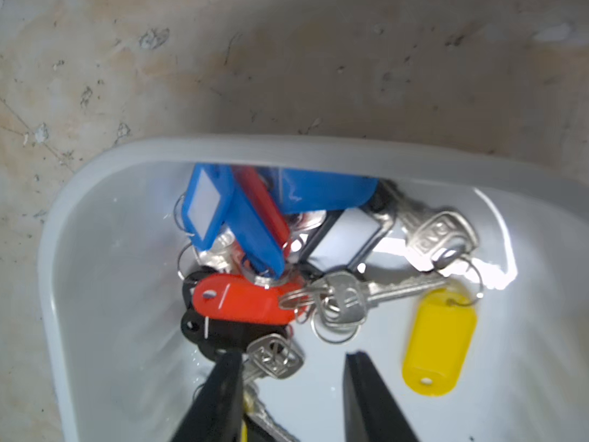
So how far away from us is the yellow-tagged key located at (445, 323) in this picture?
14.3 cm
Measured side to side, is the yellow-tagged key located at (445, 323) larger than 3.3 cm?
Nope
